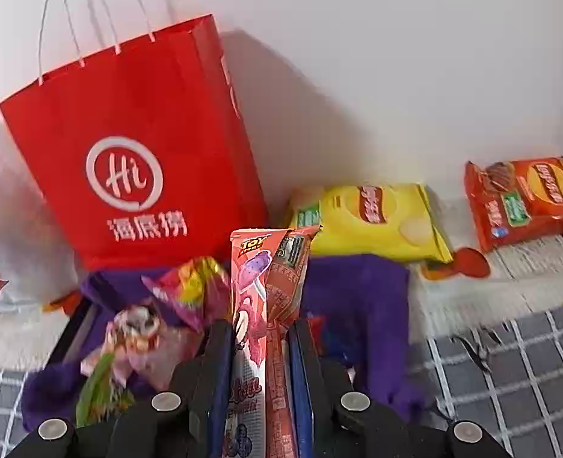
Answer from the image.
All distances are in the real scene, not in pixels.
Straight-line distance, pixel (45, 222) to pixel (340, 198)? 36.9 centimeters
Which is further into the scene, pixel (162, 244) or pixel (103, 370)? pixel (162, 244)
Given pixel (513, 180) and pixel (95, 6), return the one farther from the camera. pixel (513, 180)
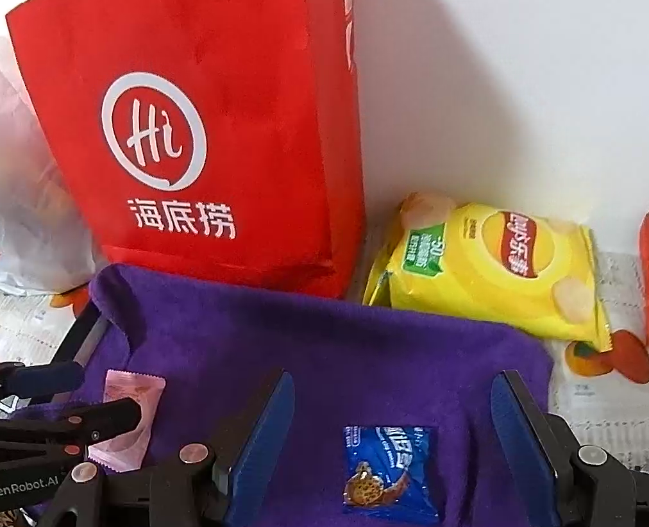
Straight-line distance, pixel (538, 137) to pixel (535, 341)? 16.1 centimeters
Which is further into the scene, pixel (285, 14) or pixel (170, 282)? pixel (170, 282)
Given pixel (538, 137) and pixel (535, 341), return the one farther from the camera. pixel (538, 137)
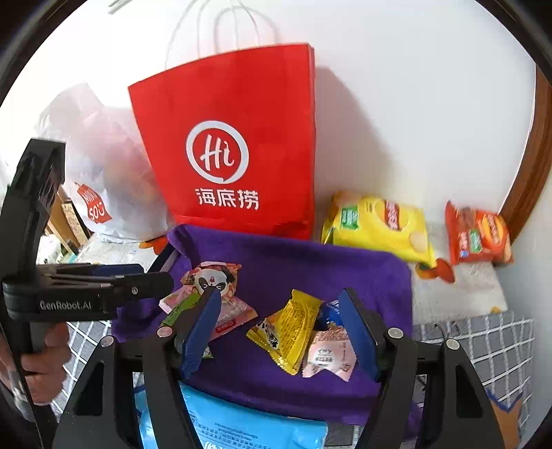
Straight-line distance, pixel (292, 301) to pixel (323, 315)? 6.4 centimeters
Which is further into the scene, pixel (187, 162) or pixel (365, 332)? pixel (187, 162)
Given pixel (292, 301) and pixel (399, 223), return the one farther from the camera. pixel (399, 223)
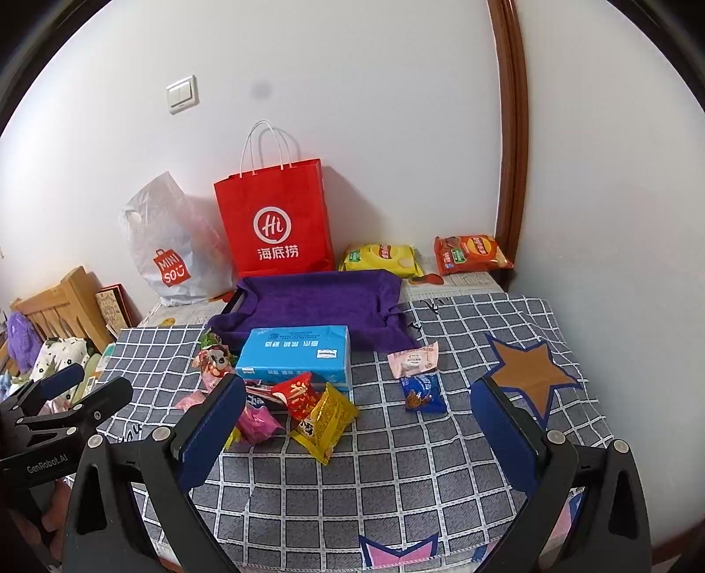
Straight-line distance, pixel (205, 170) to pixel (505, 337)? 75.8 centimeters
Which is further into the scene, pixel (415, 126) or pixel (505, 337)? pixel (415, 126)
